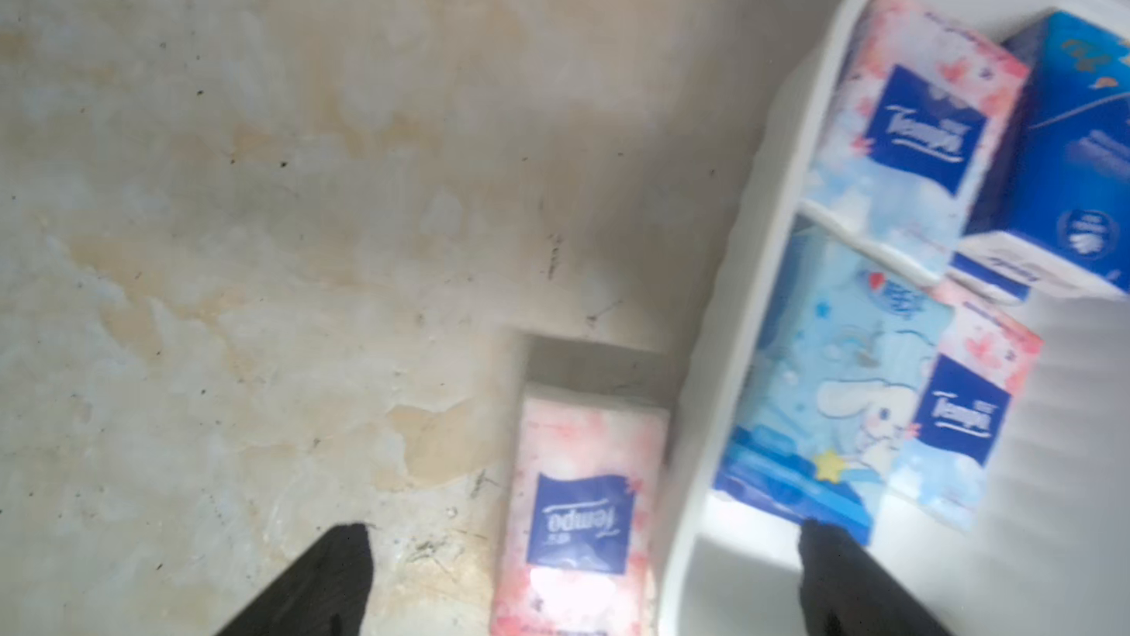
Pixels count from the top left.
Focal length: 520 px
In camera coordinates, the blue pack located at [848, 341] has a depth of 14.8 centimeters.
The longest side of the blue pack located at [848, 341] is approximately 7.3 centimeters.
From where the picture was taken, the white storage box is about 18.4 centimeters away.
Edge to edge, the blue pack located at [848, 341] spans 4.9 centimeters.
